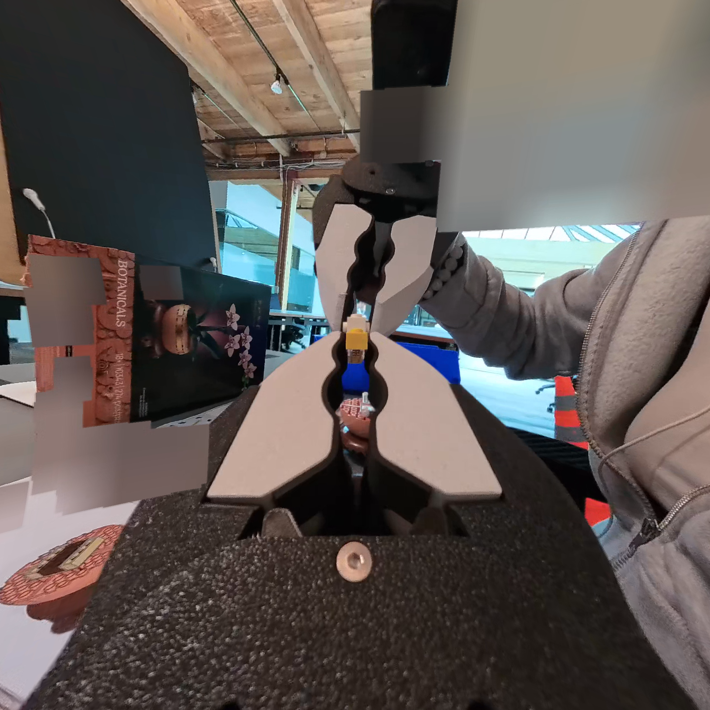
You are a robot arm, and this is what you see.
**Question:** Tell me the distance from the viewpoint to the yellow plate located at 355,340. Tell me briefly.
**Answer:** It's 119 millimetres away.

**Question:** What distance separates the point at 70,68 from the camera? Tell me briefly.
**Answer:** Approximately 375 millimetres.

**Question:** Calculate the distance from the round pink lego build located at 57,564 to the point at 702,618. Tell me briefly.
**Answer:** I get 328 millimetres.

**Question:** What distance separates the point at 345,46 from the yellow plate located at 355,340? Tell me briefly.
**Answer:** Straight line: 4199 millimetres.

